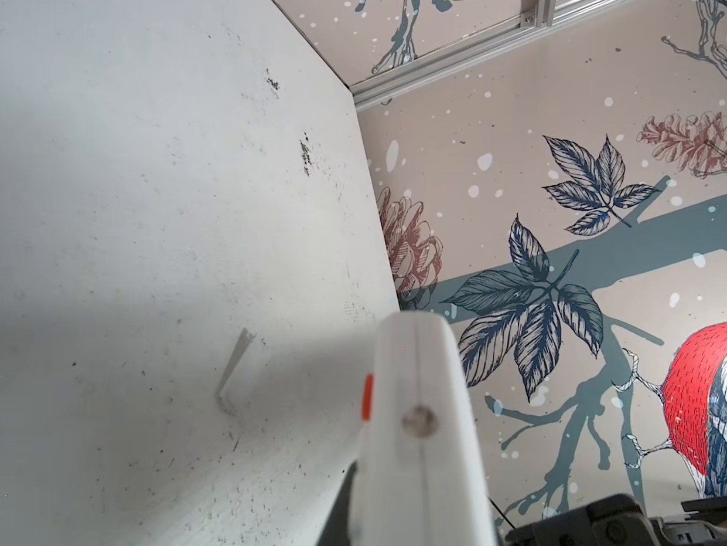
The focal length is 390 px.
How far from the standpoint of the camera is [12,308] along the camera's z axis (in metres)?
0.205

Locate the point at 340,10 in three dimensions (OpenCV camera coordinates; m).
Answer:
(-0.036, -0.417, 0.659)

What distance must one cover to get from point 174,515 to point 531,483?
702mm

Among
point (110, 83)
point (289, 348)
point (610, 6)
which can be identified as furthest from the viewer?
point (610, 6)

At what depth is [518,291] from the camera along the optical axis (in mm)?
751

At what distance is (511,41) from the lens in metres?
0.755

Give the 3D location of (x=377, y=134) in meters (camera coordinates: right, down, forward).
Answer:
(0.035, -0.292, 0.877)

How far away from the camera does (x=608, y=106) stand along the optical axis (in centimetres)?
68.9

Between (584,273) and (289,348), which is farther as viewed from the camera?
(584,273)

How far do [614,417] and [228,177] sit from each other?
2.415 ft

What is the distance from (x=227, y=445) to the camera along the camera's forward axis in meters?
0.304

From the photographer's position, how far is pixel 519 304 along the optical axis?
2.466 ft

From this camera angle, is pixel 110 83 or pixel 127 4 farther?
pixel 127 4

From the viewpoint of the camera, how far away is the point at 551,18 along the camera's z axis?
70.1 cm

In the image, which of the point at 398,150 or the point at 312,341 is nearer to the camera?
the point at 312,341

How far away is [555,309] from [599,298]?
0.262 ft

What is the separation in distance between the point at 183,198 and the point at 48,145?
0.092 meters

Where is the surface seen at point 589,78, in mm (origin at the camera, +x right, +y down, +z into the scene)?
(439, -352, 705)

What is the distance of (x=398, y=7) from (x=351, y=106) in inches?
7.70

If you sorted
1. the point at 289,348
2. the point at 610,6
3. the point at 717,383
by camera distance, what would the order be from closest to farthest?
the point at 289,348
the point at 717,383
the point at 610,6

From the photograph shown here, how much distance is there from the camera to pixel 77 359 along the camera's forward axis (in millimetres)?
226

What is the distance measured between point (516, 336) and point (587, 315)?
135mm

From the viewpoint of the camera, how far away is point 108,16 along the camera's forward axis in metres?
0.294
